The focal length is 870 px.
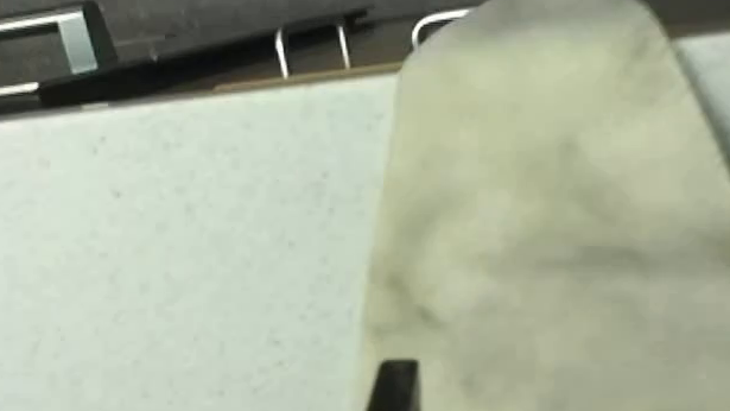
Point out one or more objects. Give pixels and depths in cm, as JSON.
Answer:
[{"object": "towel", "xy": [572, 299], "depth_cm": 33.8}, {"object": "speckled white worktop", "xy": [112, 323], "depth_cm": 43.6}]

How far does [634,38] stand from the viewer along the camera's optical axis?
302mm

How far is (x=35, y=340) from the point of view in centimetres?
45.8

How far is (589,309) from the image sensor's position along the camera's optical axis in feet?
1.104

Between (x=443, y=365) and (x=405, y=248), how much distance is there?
0.177ft

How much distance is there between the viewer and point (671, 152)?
0.307 metres

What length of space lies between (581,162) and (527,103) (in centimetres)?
3.0

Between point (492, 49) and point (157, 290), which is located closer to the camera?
point (492, 49)

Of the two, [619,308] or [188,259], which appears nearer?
[619,308]

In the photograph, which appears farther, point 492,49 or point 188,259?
point 188,259

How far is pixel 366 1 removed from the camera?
1339 millimetres

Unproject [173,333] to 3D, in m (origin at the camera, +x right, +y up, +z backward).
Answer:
(-0.089, -0.061, -0.423)

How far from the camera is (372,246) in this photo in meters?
0.369

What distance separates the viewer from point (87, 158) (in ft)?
1.343

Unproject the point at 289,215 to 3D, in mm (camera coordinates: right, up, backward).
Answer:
(-31, -5, -379)

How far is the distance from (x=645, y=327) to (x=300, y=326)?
15.3 cm

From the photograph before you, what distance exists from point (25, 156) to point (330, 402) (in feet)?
0.583

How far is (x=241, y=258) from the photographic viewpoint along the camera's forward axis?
396mm
